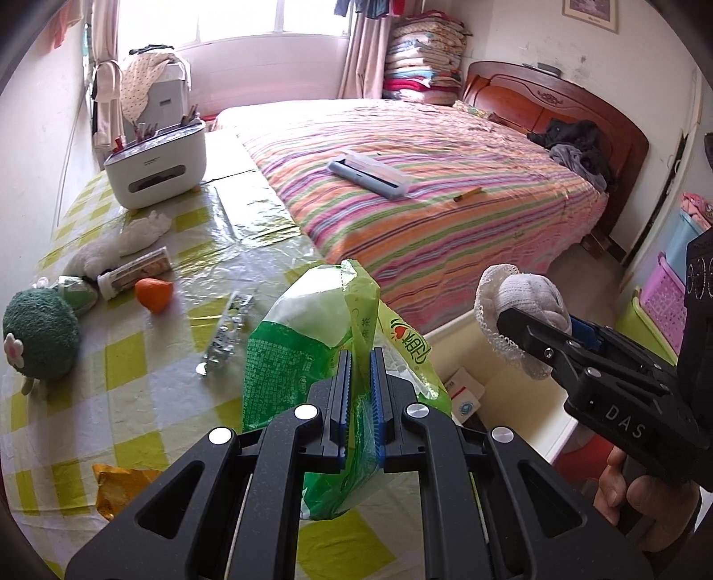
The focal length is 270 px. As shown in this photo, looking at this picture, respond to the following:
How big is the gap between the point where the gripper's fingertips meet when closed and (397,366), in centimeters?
2.0

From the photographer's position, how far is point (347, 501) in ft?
0.320

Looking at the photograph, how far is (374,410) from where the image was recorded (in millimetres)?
88

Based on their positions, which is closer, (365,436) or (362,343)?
(365,436)

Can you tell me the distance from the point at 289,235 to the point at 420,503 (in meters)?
0.325

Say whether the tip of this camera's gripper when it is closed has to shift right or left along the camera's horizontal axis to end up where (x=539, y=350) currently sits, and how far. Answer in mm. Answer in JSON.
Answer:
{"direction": "right", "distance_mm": 92}

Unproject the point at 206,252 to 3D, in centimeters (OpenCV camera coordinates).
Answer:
(-19.4, -5.1, 30.9)

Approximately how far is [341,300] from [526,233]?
0.697 metres

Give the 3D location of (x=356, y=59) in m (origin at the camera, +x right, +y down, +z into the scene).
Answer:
(-0.020, -2.350, 2.026)

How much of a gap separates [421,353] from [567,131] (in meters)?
2.057

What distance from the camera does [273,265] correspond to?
30.3cm

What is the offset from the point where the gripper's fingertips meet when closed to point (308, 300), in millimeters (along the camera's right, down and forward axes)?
(-25, -31, 7)

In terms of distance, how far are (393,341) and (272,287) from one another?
0.177 m

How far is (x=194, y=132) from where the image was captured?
0.344m

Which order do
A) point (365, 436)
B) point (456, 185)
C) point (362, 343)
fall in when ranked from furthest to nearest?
1. point (456, 185)
2. point (362, 343)
3. point (365, 436)

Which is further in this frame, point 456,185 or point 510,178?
point 510,178

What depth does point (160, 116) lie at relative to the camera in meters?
1.254

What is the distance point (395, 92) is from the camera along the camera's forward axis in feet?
7.139

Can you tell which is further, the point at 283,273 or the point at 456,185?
the point at 456,185

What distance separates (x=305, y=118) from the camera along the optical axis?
85.2cm

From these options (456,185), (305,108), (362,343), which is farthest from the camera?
(305,108)

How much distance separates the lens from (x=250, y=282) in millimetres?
281

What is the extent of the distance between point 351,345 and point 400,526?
139 millimetres

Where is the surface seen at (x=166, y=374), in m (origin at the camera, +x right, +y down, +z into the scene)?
(-0.171, 0.073, 0.193)

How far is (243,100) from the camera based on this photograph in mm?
1951

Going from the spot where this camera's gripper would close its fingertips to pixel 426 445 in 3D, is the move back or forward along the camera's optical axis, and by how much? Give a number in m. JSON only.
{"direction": "back", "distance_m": 0.064}

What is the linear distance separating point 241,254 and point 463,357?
0.987 feet
